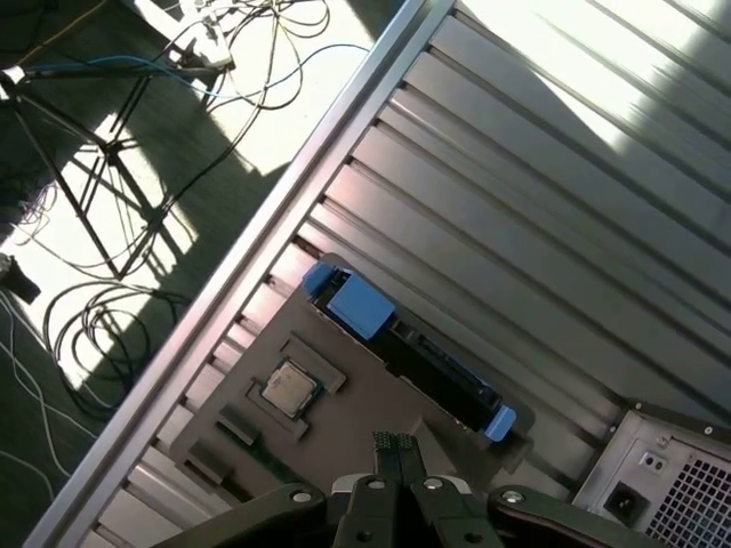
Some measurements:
### How far is the grey holder at pixel (360, 400) from me, looking through this camera in centimetres? Roughly is fine.
36 cm

### Could you check which is nearer to the camera, the table at pixel (548, 171) or the disk at pixel (417, 355)?
the disk

### Need the camera-distance difference: pixel (98, 381) minus pixel (696, 18). (in centimetres) Roughly is fine.
80 cm

### Please tell me the depth of pixel (714, 466) as seen from the camera. (in centimetres) Roughly is fine.
28 cm

### the depth at pixel (22, 293) in centimetres? Roughly is fine.
120 cm

